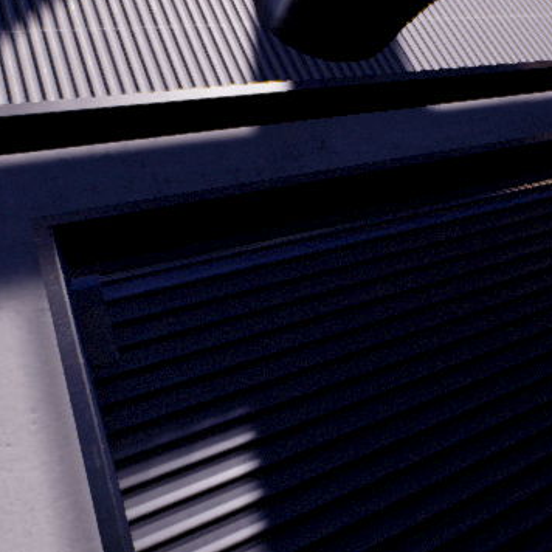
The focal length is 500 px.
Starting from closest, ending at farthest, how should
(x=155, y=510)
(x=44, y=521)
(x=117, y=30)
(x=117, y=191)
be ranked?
(x=44, y=521) → (x=155, y=510) → (x=117, y=191) → (x=117, y=30)

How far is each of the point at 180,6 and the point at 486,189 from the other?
2.58 metres

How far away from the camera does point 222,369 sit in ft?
8.77

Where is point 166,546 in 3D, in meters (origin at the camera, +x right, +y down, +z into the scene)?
(-0.47, 1.21, 2.25)

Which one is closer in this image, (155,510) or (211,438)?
(155,510)

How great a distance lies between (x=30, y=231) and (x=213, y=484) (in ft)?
4.93

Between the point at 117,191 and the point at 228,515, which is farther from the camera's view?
the point at 117,191

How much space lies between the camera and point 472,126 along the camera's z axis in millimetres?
3514

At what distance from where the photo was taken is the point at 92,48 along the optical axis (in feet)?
10.6

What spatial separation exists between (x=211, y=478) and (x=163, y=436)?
0.31 metres

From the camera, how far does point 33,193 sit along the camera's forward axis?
2676mm

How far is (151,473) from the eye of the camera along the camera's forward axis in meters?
2.39

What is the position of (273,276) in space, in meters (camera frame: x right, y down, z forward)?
(0.00, 0.01, 2.99)

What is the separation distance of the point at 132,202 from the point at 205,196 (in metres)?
0.37

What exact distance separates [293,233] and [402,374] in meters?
1.15

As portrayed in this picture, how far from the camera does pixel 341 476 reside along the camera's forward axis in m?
2.49

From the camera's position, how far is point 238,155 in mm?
3012

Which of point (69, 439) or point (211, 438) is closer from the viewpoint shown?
point (69, 439)

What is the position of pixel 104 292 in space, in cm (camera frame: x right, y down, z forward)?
(-90, 9, 280)

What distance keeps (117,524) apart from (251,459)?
0.70m

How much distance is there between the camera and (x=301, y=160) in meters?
3.08

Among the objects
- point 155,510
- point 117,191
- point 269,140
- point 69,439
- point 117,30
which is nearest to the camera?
point 69,439

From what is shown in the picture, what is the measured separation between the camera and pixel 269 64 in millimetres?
3440
